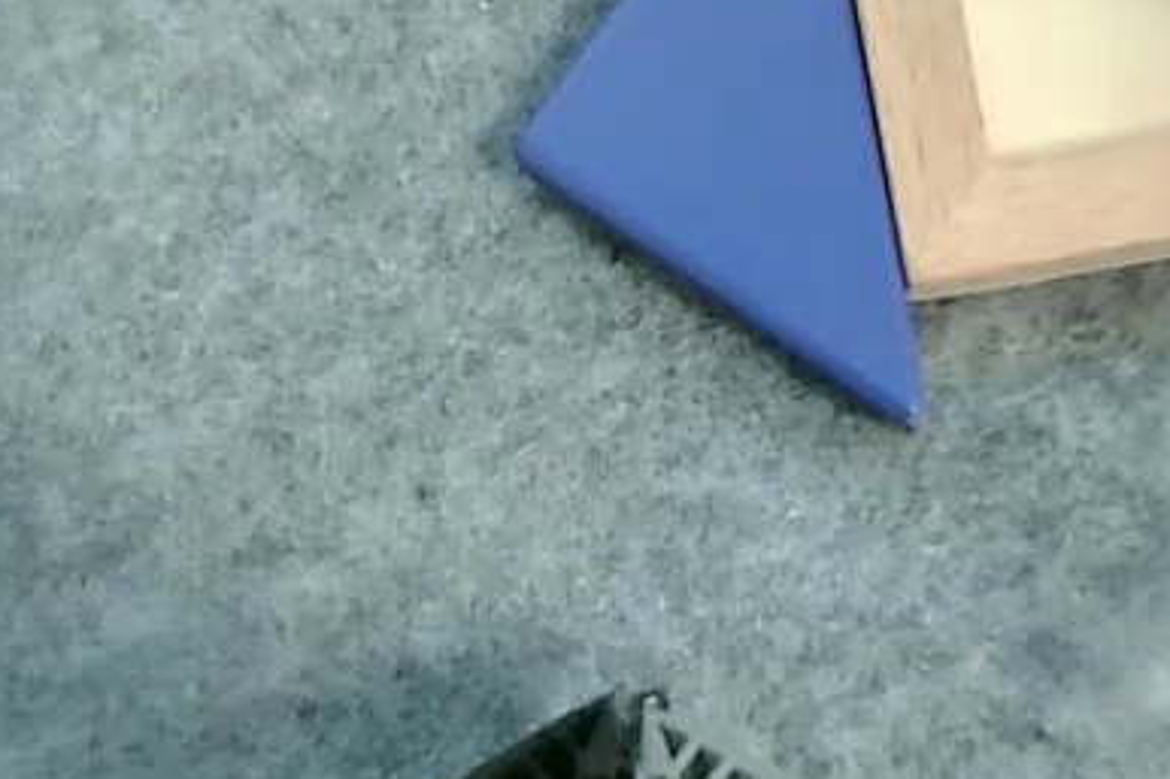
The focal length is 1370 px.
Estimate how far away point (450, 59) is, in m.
0.140
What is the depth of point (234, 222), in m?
0.140
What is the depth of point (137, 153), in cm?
14.2
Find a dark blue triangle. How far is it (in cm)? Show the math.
Pixel: (744, 116)
Endpoints: (526, 169), (871, 105)
Size in the image = √((871 − 526)² + (169 − 105)²) = 351 px
Physical size ≈ 3.3 cm
Depth = focal length × physical size / size in the image = 1370 × 3.3 / 351 = 12.9 cm
